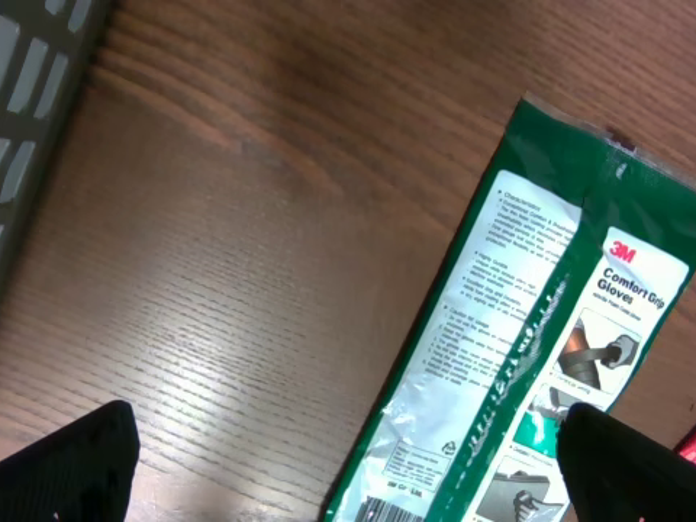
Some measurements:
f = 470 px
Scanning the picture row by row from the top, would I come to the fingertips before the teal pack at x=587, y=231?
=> Nope
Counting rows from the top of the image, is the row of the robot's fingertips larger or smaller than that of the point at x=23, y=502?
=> Smaller
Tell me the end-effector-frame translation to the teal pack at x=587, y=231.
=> 5.2 in to the right / 1.0 in down / 6.5 in forward
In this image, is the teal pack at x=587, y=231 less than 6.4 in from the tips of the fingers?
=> Nope
